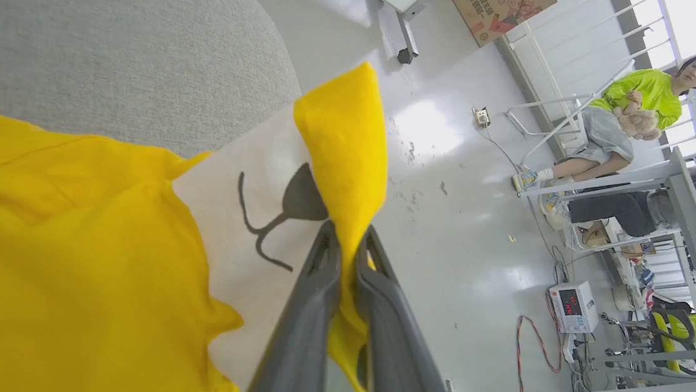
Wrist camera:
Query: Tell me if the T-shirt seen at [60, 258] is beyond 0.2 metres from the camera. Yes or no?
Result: no
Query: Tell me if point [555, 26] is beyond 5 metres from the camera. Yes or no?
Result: no
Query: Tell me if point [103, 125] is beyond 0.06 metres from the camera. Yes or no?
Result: yes
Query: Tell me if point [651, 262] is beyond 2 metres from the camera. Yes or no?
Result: yes
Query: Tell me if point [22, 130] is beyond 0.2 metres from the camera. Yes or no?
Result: no
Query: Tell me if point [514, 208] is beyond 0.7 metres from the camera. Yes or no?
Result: yes
